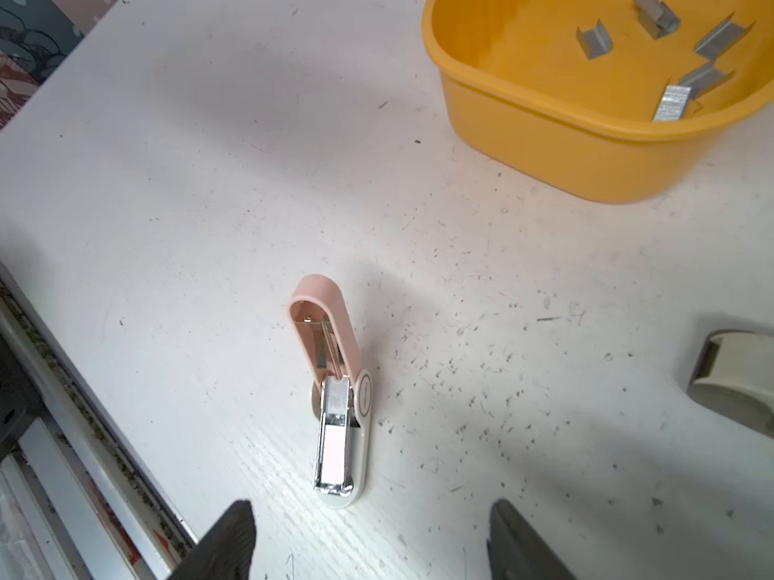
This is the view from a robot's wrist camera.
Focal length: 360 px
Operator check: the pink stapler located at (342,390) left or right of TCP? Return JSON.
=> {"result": "left"}
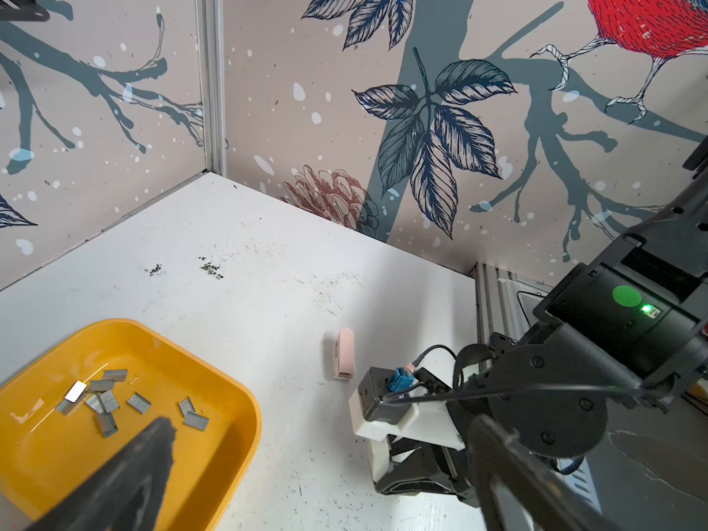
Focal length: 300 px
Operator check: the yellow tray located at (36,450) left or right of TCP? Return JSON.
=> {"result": "left"}
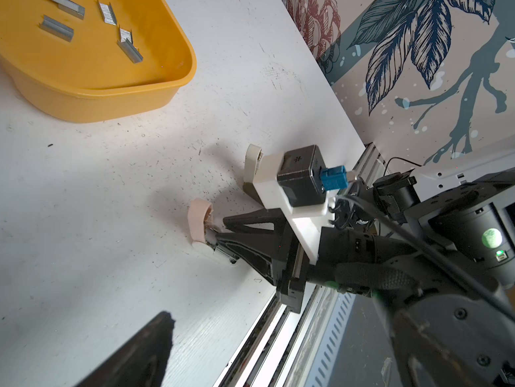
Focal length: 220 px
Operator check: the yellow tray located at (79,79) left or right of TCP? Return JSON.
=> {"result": "left"}
